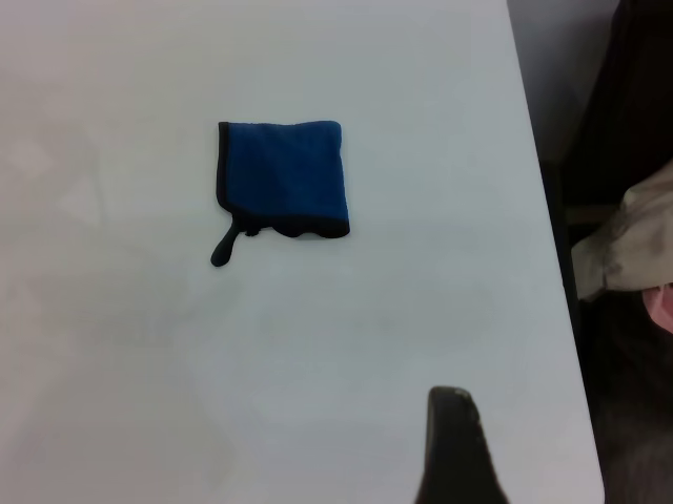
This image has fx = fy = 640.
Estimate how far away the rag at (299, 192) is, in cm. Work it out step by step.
Real size ≈ 11.1 cm
Endpoints: (217, 194), (344, 192)
Size in the image = √((344 − 217)² + (194 − 192)²) = 127 px
Depth = focal length × real size ÷ size in the image = 640 × 11.1 ÷ 127 = 55.9 cm
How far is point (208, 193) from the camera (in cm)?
56.1
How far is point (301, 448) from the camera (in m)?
0.458
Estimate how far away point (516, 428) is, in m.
0.469
